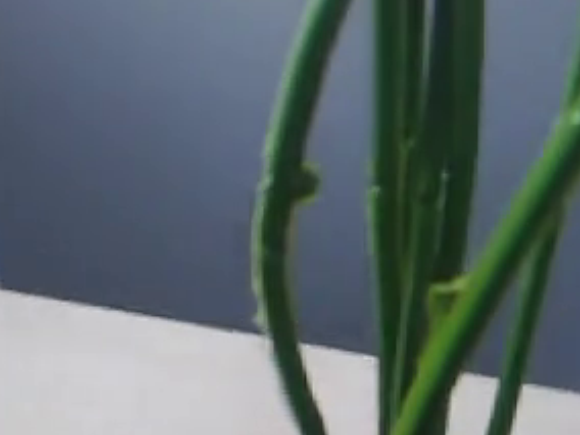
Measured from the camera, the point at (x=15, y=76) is 110.3 centimetres away.
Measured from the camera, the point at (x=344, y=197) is 98.4 centimetres away.
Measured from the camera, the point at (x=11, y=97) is 111.6 centimetres away.
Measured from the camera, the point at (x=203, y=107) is 101.7 centimetres away.
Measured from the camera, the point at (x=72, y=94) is 107.8 centimetres away.
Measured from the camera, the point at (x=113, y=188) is 110.1 centimetres away.
